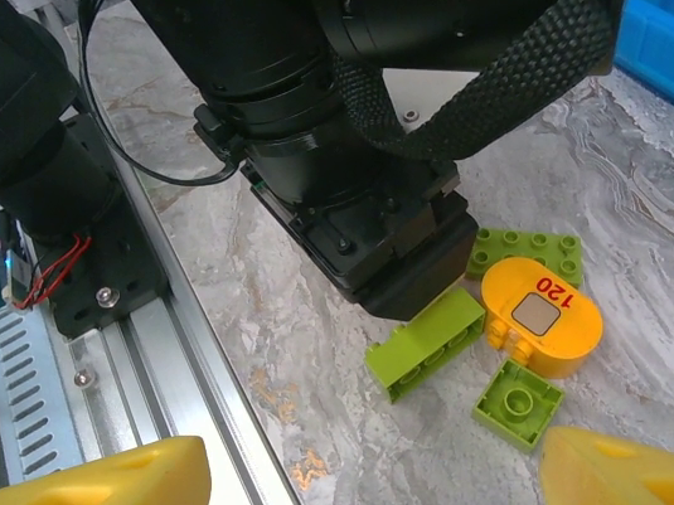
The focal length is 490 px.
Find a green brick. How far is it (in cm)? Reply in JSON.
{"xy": [449, 325], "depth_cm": 24.5}
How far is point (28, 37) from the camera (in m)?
0.25
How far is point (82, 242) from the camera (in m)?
0.33
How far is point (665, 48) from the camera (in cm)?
30.5
